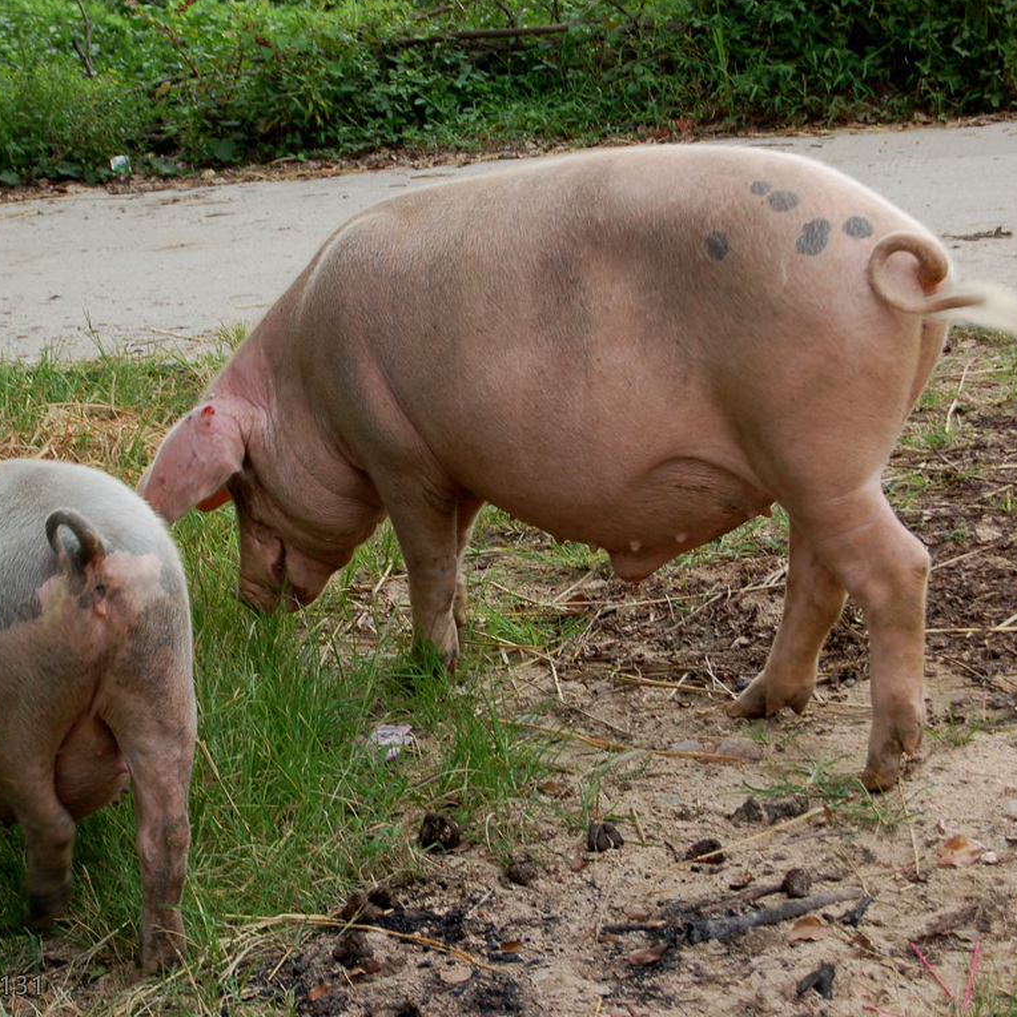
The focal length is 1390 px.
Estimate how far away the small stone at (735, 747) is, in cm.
335.0
